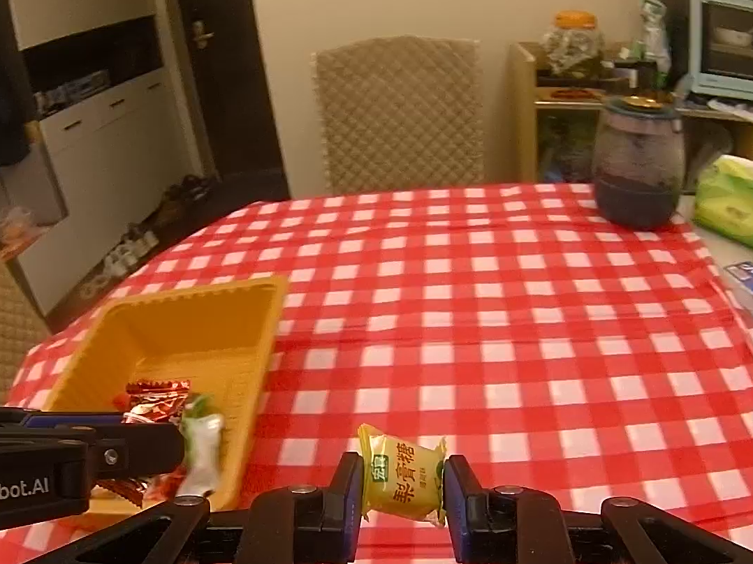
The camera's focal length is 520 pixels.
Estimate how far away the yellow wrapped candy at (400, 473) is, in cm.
14.8
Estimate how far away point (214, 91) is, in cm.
301.0
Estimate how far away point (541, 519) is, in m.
0.084
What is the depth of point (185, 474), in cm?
36.5
